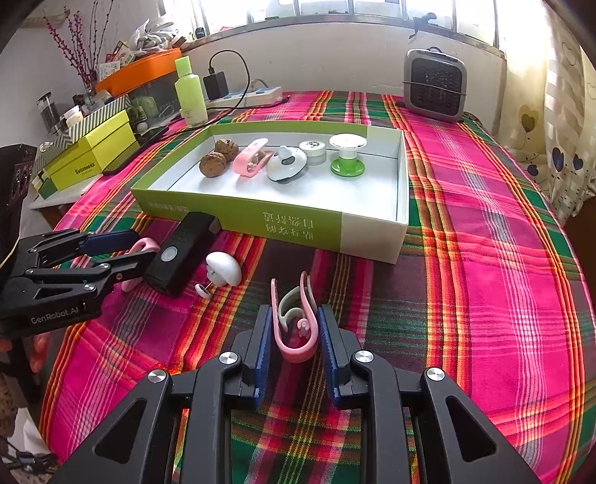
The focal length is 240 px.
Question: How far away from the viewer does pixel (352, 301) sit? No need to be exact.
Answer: 13 cm.

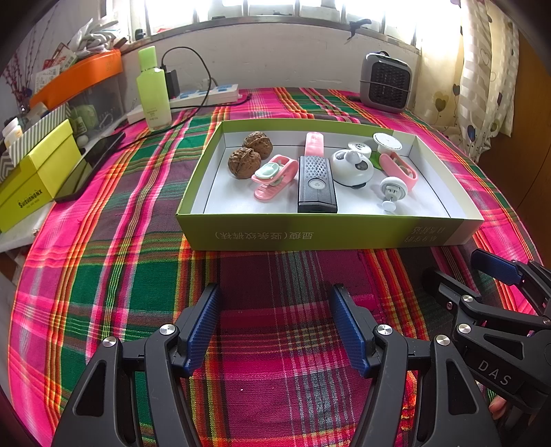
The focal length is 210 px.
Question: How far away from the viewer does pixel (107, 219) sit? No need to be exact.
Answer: 16 cm.

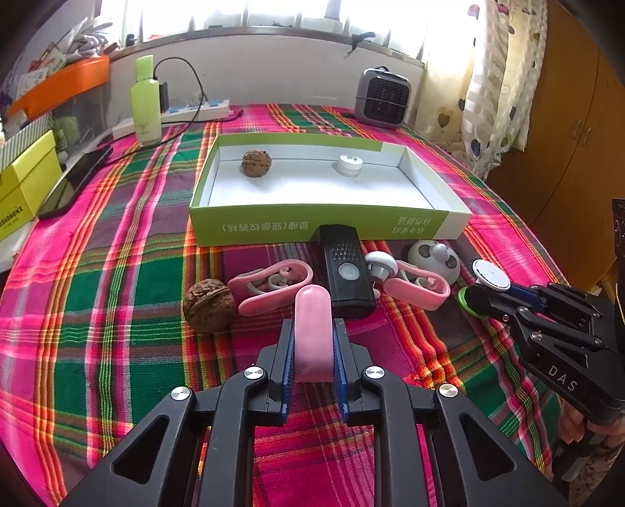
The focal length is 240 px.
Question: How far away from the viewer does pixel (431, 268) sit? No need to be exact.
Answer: 16 cm.

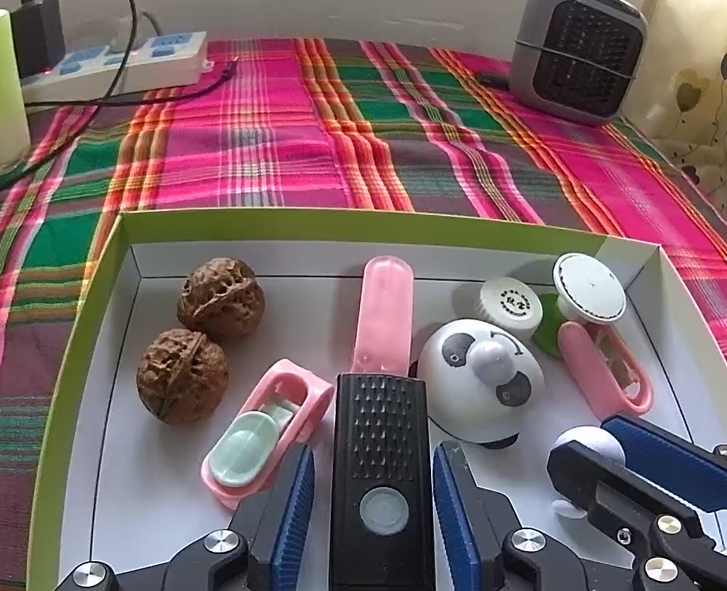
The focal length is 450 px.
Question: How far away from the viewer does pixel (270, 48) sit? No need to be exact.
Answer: 38 cm.

